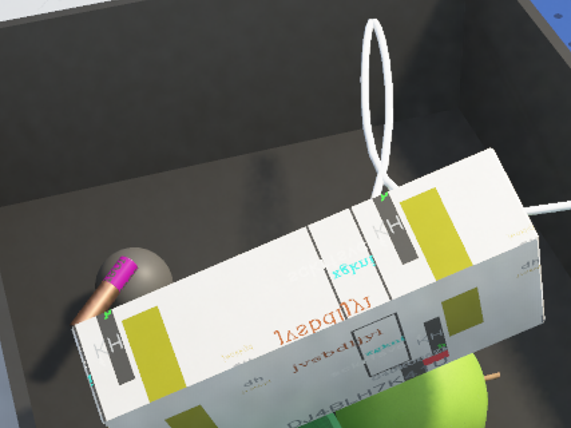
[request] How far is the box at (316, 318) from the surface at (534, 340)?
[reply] ~9.8 inches
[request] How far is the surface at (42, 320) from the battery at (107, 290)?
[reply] ~2.5 inches
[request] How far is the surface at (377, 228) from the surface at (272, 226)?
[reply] ~11.2 inches
